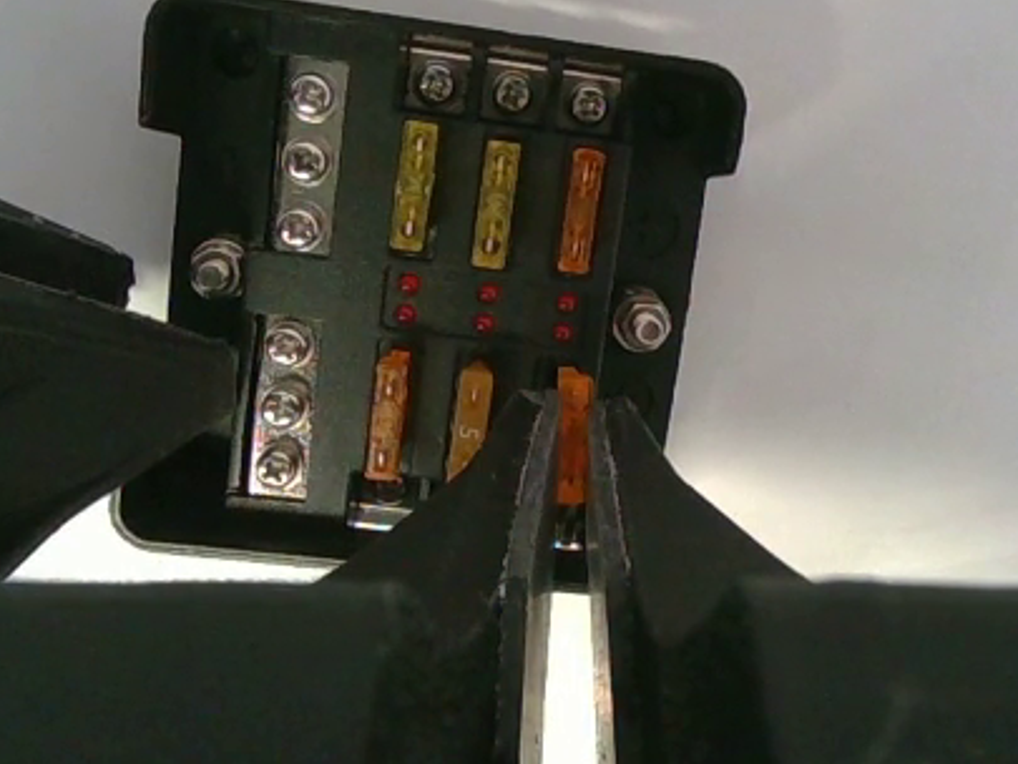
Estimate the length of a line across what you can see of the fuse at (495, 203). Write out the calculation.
Real span ≈ 1.9 cm
Opposite edges: (487, 266), (503, 141)
Span in pixels = sqrt((503 - 487)^2 + (266 - 141)^2) = 126 px
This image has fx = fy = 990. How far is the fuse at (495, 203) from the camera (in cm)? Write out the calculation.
Depth = focal length * real span / span in pixels = 990 * 1.9 / 126 = 14.9 cm
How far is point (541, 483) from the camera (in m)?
0.11
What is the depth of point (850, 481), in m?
0.20
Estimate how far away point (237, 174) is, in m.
0.15
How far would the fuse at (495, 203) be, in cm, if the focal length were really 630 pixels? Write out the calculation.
Depth = focal length * real span / span in pixels = 630 * 1.9 / 126 = 9.5 cm
